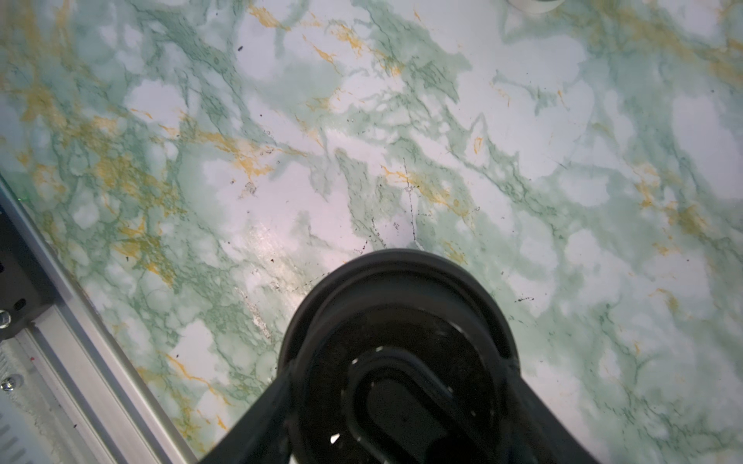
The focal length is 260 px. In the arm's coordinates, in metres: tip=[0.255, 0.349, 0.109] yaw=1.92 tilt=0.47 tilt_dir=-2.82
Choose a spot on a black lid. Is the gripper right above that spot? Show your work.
Black lid: at (398, 313)
Going straight down, the gripper lands at: (387, 374)
Error right in the picture ≈ 0.003 m
Error up in the picture ≈ 0.026 m
Picture right, in the arm's axes = (cos(yaw), sin(yaw)) = (cos(1.92), sin(1.92)) = (-0.342, 0.940)
Picture up, in the arm's axes = (-sin(yaw), cos(yaw)) = (-0.940, -0.342)
Move = error right · picture right + error up · picture up = 0.003 · (-0.342, 0.940) + 0.026 · (-0.940, -0.342) = (-0.025, -0.006) m
New position = tip + move = (0.255, 0.349) + (-0.025, -0.006) = (0.230, 0.343) m
Distance to move = √((-0.025)² + (-0.006)²) = 0.026 m
Lined up (within 0.02 m)? 0.026 ≥ 0.02, so no
